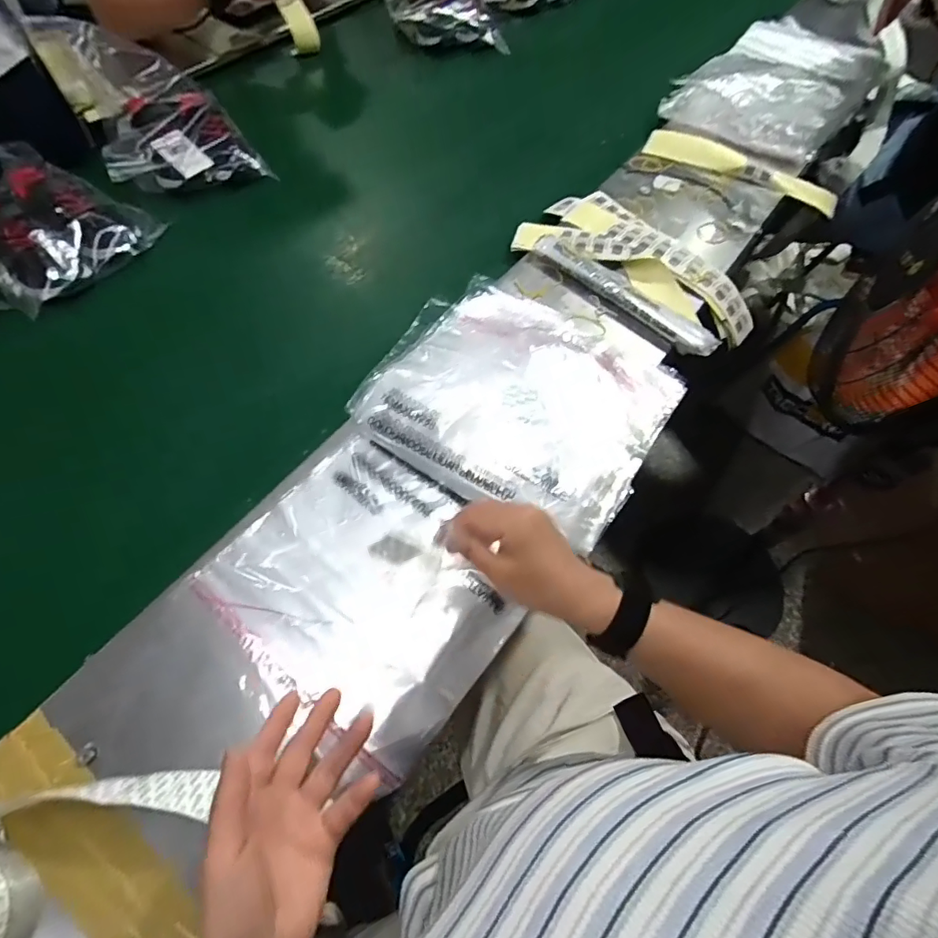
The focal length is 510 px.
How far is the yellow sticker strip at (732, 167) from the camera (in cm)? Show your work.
Edge pixels: (648, 137), (837, 202)
True span: about 31.4 cm
Apparent span = sqrt((837 - 648)^2 + (202 - 137)^2) = 200 px
Depth = focal length * true span / apparent span = 510 * 31.4 / 200 = 80.1 cm
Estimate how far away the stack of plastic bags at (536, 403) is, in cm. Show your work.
Edge pixels: (395, 345), (630, 493)
True span: about 30.0 cm
Apparent span = sqrt((630 - 395)^2 + (493 - 345)^2) = 278 px
Depth = focal length * true span / apparent span = 510 * 30.0 / 278 = 55.0 cm
